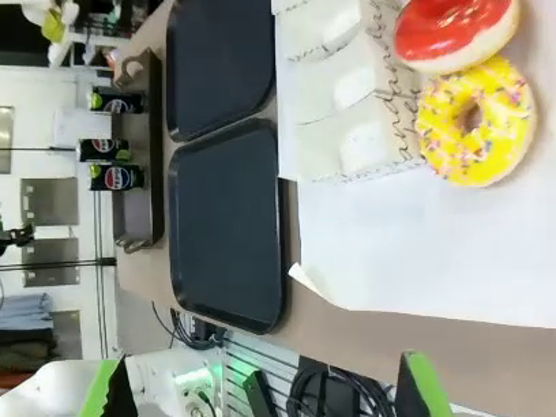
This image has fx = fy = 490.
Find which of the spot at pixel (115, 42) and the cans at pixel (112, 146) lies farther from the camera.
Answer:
The spot at pixel (115, 42)
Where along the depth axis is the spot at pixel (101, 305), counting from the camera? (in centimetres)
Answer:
390.7 centimetres
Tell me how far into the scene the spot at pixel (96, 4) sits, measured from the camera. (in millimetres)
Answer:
3137 millimetres
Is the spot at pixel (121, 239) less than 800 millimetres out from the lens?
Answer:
No
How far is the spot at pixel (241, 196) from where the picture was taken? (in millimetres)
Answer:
640 millimetres
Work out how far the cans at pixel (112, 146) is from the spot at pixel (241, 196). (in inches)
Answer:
19.9 inches
